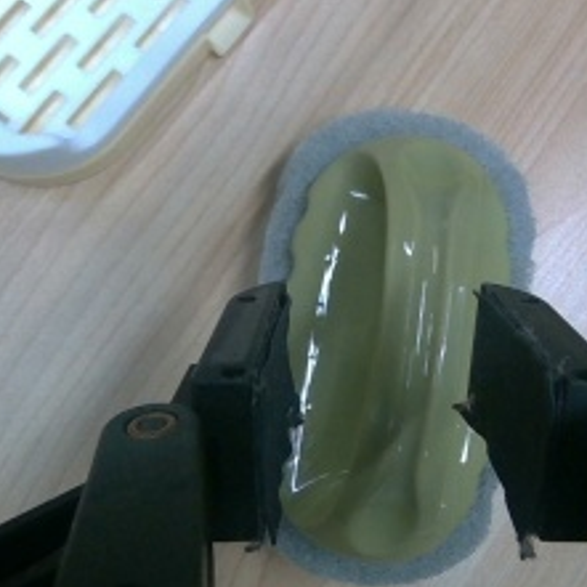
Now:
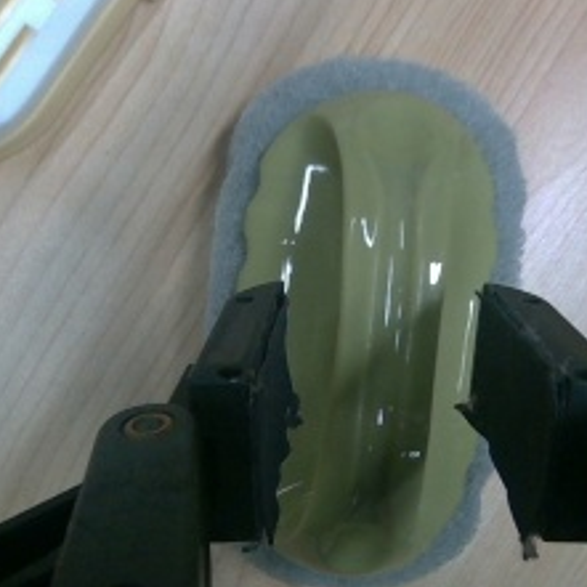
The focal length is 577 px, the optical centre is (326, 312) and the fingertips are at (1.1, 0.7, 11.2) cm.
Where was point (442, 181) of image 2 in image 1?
[466, 215]
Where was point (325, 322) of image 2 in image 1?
[363, 336]
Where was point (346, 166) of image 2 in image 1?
[390, 194]
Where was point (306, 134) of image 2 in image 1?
[351, 168]
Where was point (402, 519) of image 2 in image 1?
[420, 516]
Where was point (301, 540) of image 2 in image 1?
[329, 528]
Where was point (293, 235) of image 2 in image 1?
[334, 253]
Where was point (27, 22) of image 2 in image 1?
[115, 68]
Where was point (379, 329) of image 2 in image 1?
[412, 344]
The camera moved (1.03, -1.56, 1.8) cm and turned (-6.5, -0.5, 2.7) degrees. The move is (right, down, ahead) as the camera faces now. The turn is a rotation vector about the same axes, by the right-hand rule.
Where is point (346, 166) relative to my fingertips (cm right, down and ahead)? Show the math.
Same point in image 1: (390, 194)
Lens distortion: small
With the camera's turn undone = (390, 194) rotated by (6.5, 0.5, -2.7) degrees = (390, 121)
Parallax in y = 121 - 166 = -45 px
Pixels from centre = 121 - 312 = -191 px
Depth = (focal length * move down - pixels from centre * move ahead) / parallax = (577 * (-1.56) - (-191) * 1.8) / (-45) = (-900.12 - (-343.8)) / (-45) = -556.32 / (-45) = 12.4 cm
Right of the camera = (x - centre x) * depth / focal length = (346 - 326) * 12.4 / 577 = 0.4 cm
Down from the camera = (y - centre y) * depth / focal length = (166 - 312) * 12.4 / 577 = -3.1 cm
From the fingertips = (right, down, depth) - fingertips = (0.4, -3.1, 12.4) - (1.1, 0.7, 11.2) = (-0.7, -3.8, 1.2) cm
Between the fingers? no
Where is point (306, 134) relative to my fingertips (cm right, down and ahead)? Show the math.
Same point in image 1: (351, 168)
Lens distortion: small
With the camera's turn undone = (351, 168) rotated by (6.5, 0.5, -2.7) degrees = (348, 95)
Parallax in x = 348 - 306 = 42 px
Pixels from centre = 348 - 326 = 22 px
Depth = (focal length * move right - pixels from centre * move ahead) / parallax = (577 * 1.03 - 22 * 1.8) / 42 = (594.31 - 39.6) / 42 = 554.71 / 42 = 13.2 cm
Right of the camera = (x - centre x) * depth / focal length = (306 - 326) * 13.2 / 577 = -0.5 cm
Down from the camera = (y - centre y) * depth / focal length = (134 - 312) * 13.2 / 577 = -4.1 cm
From the fingertips = (right, down, depth) - fingertips = (-0.5, -4.1, 13.2) - (1.1, 0.7, 11.2) = (-1.6, -4.8, 2.0) cm
Between the fingers? no
